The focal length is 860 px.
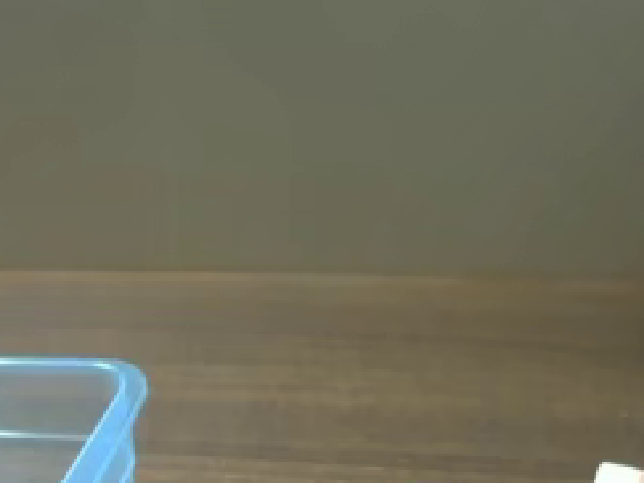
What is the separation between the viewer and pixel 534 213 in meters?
0.61

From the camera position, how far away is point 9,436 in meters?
0.34

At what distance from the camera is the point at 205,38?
0.59 metres

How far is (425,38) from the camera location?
0.57 m

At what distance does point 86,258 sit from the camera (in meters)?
0.67

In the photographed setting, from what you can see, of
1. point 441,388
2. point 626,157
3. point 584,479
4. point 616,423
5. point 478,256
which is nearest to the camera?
point 584,479

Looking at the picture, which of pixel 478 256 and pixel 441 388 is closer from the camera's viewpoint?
pixel 441 388

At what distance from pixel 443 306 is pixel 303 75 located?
0.601 feet

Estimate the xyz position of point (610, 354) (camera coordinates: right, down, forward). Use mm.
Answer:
(177, 69, 514)

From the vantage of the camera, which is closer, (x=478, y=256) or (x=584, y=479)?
(x=584, y=479)

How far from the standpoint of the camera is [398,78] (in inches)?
22.95

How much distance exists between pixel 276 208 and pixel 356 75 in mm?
113

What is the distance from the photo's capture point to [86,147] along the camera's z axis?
2.081 feet

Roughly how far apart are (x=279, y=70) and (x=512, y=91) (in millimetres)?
157

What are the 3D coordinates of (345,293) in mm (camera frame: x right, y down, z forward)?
(18, 37, 615)

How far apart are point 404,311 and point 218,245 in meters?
0.15

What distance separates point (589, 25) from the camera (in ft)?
1.81

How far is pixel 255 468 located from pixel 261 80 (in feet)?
0.92

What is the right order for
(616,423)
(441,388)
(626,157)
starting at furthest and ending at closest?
(626,157) → (441,388) → (616,423)

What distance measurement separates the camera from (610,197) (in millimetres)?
593

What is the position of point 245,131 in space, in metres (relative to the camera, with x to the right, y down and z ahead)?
(-0.053, -0.076, 0.613)

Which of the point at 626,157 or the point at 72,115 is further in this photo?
the point at 72,115

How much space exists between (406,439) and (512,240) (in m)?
0.22
